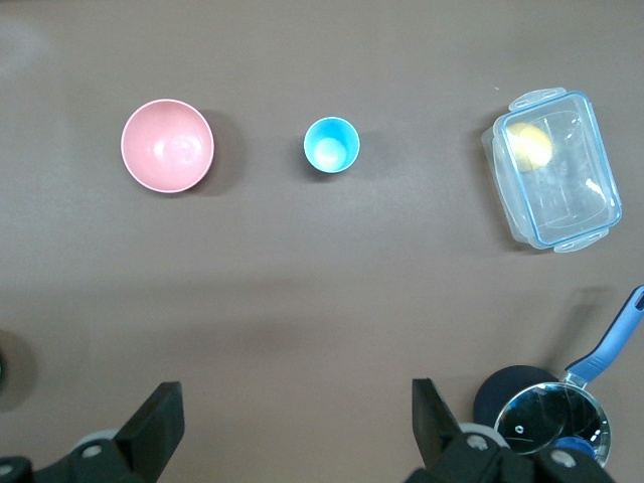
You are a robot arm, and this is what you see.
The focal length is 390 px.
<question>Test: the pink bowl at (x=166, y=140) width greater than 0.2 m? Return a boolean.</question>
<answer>False</answer>
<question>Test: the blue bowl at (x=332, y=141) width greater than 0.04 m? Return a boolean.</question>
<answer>True</answer>
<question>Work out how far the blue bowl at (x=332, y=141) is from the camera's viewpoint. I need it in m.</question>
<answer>0.603 m</answer>
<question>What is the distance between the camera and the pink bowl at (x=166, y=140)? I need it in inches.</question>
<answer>23.5 in</answer>
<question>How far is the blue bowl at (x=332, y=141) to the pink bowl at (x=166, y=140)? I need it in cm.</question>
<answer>25.6 cm</answer>
